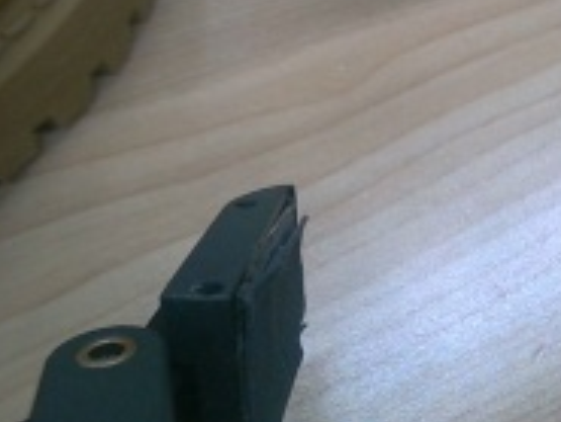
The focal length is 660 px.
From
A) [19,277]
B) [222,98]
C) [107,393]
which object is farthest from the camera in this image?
[222,98]

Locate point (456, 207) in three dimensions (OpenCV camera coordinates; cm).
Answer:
(4.1, -0.1, 14.9)

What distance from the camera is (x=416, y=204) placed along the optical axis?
0.494ft

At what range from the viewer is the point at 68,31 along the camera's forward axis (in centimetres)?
15.2

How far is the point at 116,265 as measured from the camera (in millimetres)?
148

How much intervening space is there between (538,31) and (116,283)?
12.8 cm

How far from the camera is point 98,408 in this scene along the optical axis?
0.068 metres

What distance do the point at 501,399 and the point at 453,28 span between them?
0.103 metres

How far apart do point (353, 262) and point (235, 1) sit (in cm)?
8.5

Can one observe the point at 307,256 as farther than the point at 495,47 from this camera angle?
No

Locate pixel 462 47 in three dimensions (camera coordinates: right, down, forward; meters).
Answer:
(0.049, -0.045, 0.175)

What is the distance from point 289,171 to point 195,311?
8.3 centimetres

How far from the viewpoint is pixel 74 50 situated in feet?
0.514

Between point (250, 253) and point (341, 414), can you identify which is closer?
point (250, 253)

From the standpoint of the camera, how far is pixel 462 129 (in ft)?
0.527

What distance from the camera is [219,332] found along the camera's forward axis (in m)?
0.078

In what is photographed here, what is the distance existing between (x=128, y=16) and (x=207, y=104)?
1.14 inches

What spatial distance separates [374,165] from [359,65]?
0.032 m

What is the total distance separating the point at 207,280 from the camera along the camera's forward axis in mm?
82

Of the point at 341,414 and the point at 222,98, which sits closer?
the point at 341,414

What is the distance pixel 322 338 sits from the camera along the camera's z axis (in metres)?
0.136

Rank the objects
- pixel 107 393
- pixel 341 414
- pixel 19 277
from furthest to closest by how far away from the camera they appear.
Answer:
pixel 19 277, pixel 341 414, pixel 107 393

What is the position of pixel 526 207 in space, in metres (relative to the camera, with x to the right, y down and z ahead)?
(0.058, -0.001, 0.148)
